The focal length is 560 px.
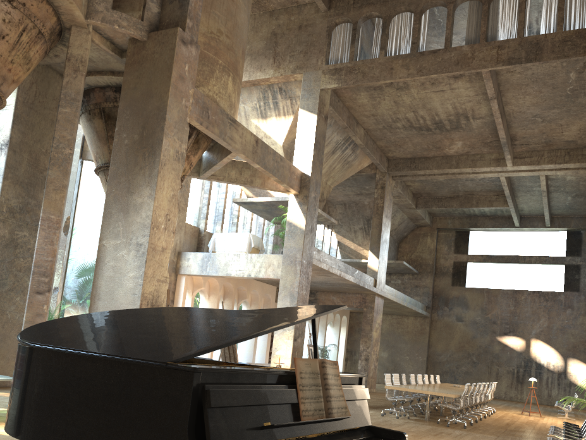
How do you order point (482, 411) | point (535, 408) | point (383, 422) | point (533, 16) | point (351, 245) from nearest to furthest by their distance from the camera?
point (383, 422) < point (482, 411) < point (533, 16) < point (535, 408) < point (351, 245)

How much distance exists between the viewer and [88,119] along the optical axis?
12.4 metres

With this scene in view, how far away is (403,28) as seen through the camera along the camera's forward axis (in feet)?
53.0

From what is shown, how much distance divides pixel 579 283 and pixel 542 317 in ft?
7.82

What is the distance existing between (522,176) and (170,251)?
714 inches

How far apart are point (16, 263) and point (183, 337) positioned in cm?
1011

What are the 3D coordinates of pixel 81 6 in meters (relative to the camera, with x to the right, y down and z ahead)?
(-3.40, -3.39, 9.34)

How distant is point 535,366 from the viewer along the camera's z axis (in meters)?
27.0

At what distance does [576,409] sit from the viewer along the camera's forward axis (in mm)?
25685

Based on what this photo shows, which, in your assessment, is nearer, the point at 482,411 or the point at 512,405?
the point at 482,411

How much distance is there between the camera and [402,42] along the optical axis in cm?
1606

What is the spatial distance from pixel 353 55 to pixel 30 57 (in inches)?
364

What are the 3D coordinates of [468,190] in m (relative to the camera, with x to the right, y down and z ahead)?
(7.99, -1.30, 25.71)

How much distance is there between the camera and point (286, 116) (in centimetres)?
1793

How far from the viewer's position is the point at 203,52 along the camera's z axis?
12.2 meters

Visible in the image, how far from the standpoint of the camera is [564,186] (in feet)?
78.3

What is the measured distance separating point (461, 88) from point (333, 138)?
191 inches

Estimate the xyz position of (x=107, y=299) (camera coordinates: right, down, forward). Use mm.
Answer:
(-3040, 1294, 8966)

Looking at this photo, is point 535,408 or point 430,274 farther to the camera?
point 430,274

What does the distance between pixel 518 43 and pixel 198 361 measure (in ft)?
45.5

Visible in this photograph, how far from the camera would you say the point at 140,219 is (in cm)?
906

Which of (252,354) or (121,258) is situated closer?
(121,258)

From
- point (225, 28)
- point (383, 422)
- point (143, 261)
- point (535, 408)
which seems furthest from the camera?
point (535, 408)
